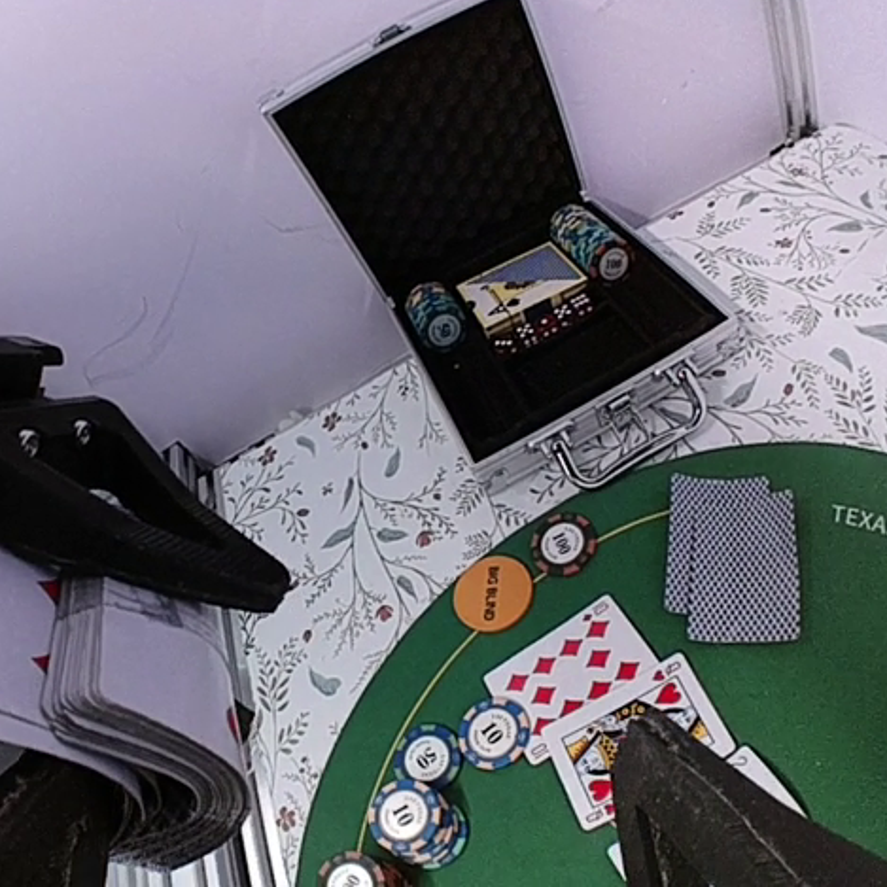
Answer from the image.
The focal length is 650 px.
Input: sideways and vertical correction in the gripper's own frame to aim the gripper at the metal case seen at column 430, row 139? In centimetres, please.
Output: The alignment correction needed for the metal case seen at column 430, row 139 in the end effector's frame is 5.7 cm right and 9.4 cm up.
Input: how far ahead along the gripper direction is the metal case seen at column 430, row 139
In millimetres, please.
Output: Ignoring sideways offset, the metal case seen at column 430, row 139 is ahead of the fingertips along the gripper's pointing direction by 434 mm.
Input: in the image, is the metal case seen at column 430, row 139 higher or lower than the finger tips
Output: In the image, the metal case seen at column 430, row 139 appears higher than the finger tips.
